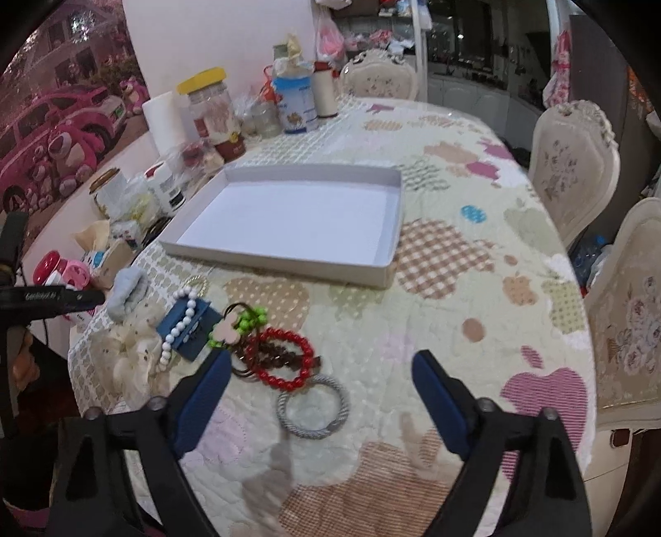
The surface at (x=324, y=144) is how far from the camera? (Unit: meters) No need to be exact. I'd say 0.52m.
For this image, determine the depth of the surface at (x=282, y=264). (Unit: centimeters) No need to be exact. Estimated at 27cm.
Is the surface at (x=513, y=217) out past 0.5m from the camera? Nope.
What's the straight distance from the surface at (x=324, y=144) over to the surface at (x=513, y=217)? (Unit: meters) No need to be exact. They're about 0.42m apart.
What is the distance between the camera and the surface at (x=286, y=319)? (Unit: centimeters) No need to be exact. It's roughly 25cm from the lens.
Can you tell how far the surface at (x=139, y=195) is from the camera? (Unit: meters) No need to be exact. 0.39m or so.
